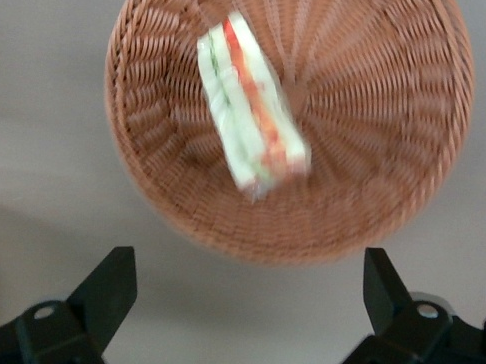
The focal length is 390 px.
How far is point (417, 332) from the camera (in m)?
0.10
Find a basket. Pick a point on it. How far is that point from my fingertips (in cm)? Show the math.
Where the fingertips would meet: pixel (253, 253), depth ≈ 16.3 cm
Basket: pixel (388, 74), depth ≈ 34.1 cm
Forward = object depth - fingertip depth = 34.1 - 16.3 = 17.8 cm
Right of the fingertips ≈ 10.6 cm
Down from the fingertips ≈ -10.1 cm
Straight-line distance = sqrt(forward^2 + right^2 + down^2) = sqrt(17.8^2 + 10.6^2 + (-10.1)^2) = 23.0 cm
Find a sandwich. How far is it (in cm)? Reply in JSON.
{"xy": [251, 110], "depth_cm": 26.4}
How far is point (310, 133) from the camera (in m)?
0.36
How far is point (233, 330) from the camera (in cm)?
43.9
